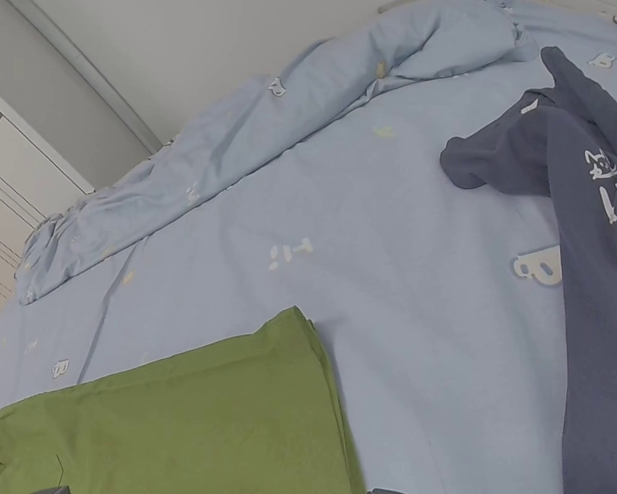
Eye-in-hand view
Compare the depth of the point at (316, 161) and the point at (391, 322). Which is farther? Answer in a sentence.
Comparing the point at (391, 322) and the point at (316, 161), the more distant object is the point at (316, 161).
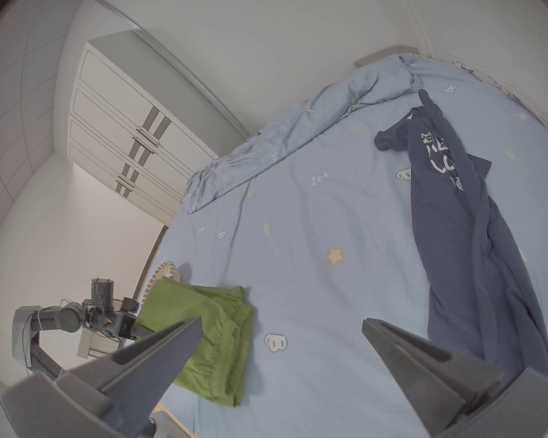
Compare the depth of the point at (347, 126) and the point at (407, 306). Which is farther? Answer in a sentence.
Comparing the point at (407, 306) and the point at (347, 126), the more distant object is the point at (347, 126).
